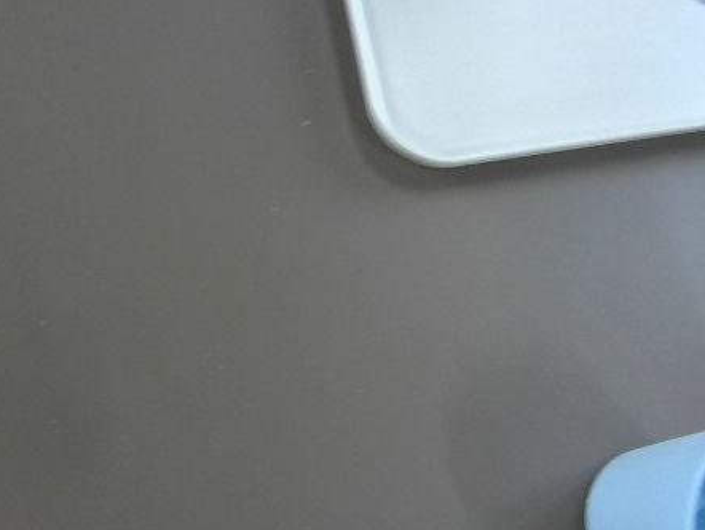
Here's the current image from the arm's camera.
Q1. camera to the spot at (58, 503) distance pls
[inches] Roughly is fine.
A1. Depth: 11in.

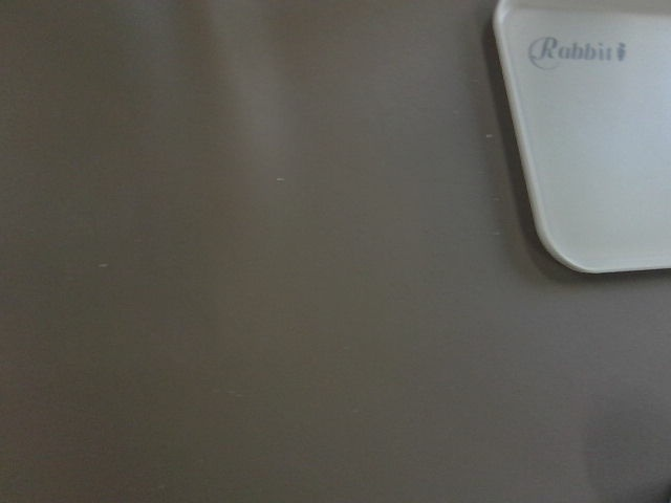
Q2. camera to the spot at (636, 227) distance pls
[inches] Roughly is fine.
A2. Depth: 13in.

